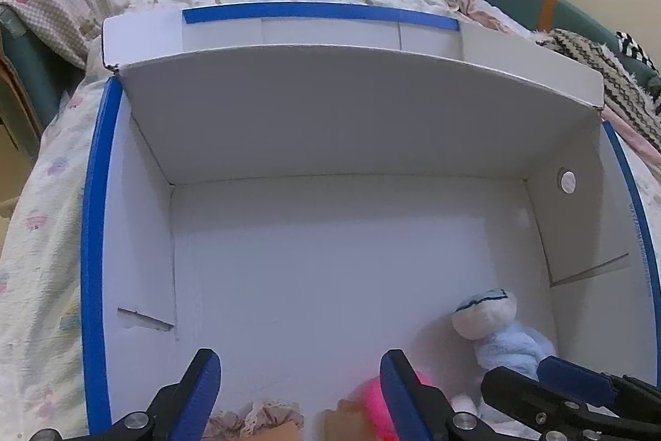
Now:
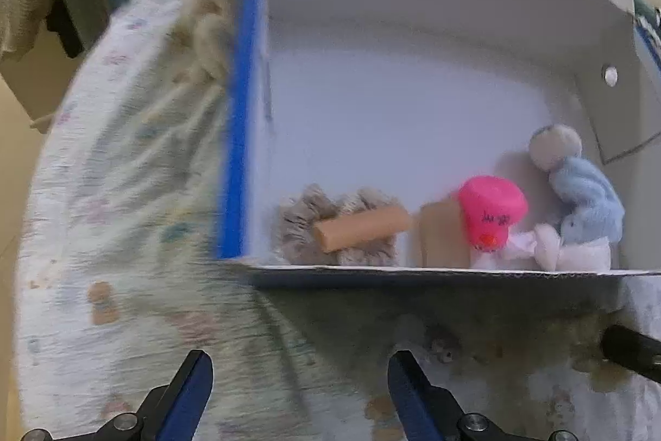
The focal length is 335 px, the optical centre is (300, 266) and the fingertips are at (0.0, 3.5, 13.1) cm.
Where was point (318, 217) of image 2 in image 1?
[224, 433]
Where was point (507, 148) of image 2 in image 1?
[428, 316]
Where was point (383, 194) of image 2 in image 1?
[283, 405]
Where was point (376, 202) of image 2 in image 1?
[277, 413]
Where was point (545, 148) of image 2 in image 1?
[469, 327]
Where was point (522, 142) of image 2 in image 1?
[449, 301]
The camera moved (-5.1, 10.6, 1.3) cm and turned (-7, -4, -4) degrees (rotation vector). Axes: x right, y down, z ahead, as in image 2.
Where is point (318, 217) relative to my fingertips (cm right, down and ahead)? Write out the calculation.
In image 1: (224, 433)
Lens distortion: too large to triangulate
Estimated depth ≈ 19.1 cm
Right of the camera = (x - centre x) * depth / focal length = (318 - 300) * 19.1 / 335 = 1.0 cm
Down from the camera = (y - centre y) * depth / focal length = (217 - 266) * 19.1 / 335 = -2.8 cm
From the fingertips = (right, down, depth) - fingertips = (1.0, -2.8, 19.1) - (0.0, 3.5, 13.1) = (1.0, -6.3, 6.0) cm
Would the fingertips close on that exact spot? no
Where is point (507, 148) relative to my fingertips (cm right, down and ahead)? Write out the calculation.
In image 1: (428, 316)
Lens distortion: too large to triangulate
Estimated depth ≈ 21.2 cm
Right of the camera ≈ 16.0 cm
Down from the camera ≈ -9.1 cm
From the fingertips = (right, down, depth) - fingertips = (16.0, -9.1, 21.2) - (0.0, 3.5, 13.1) = (16.0, -12.6, 8.1) cm
Would the fingertips close on that exact spot? no
